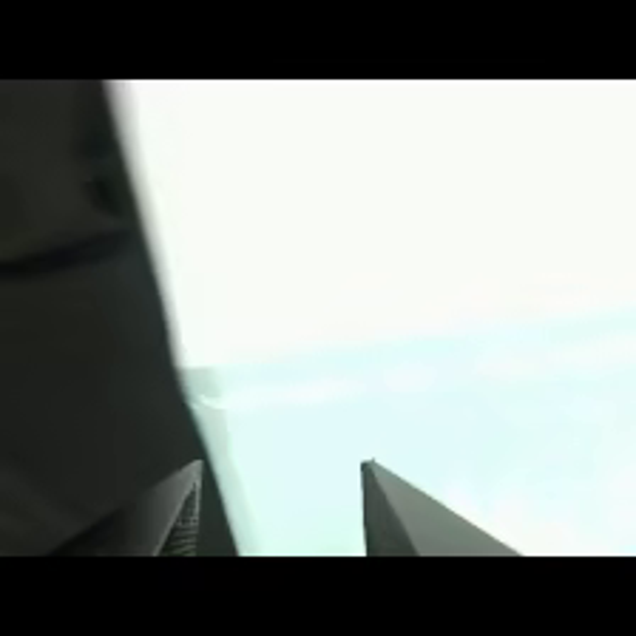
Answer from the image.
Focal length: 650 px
### What's the depth to the spot at (180, 259)? (Unit: millimetres)
approximately 276 millimetres

### Check whether the distance from the camera to the spot at (46, 256) is below 100 millimetres. Reply YES or NO.
NO

### What's the depth of the spot at (569, 310) in this frame? (Unit: millimetres)
approximately 242 millimetres

### which is nearer, the spot at (24, 498) or the spot at (407, 106)
the spot at (407, 106)

### What is the depth value of the spot at (583, 467)? (Unit: millimetres)
approximately 269 millimetres

### So how far away from us is the spot at (342, 347) in this picture? (Unit: millimetres)
approximately 274 millimetres

